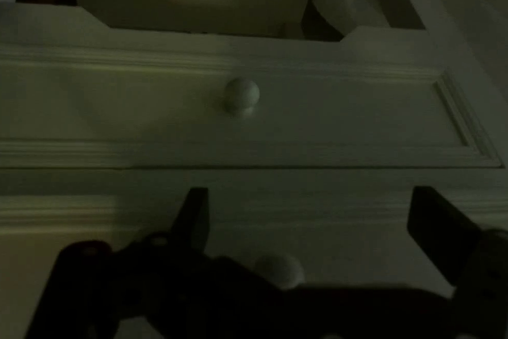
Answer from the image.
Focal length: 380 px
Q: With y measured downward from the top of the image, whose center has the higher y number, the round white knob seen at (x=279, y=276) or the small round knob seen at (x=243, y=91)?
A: the round white knob
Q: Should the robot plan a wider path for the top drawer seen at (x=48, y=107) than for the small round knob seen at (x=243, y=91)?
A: yes
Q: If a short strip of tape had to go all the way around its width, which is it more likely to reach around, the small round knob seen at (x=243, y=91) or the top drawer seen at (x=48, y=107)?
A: the small round knob
